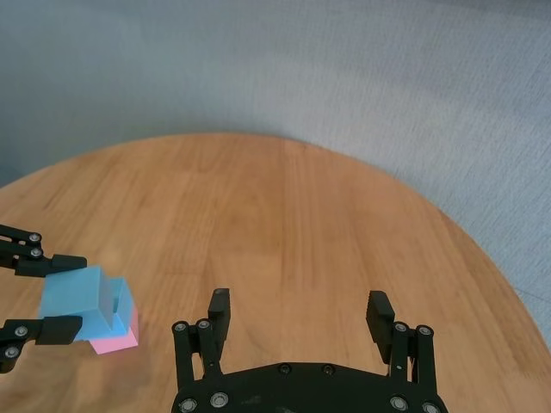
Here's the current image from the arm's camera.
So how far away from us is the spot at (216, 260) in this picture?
339 millimeters

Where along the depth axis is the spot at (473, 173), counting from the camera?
426 millimeters

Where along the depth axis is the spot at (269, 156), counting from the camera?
491 millimeters

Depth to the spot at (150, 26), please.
562 millimeters

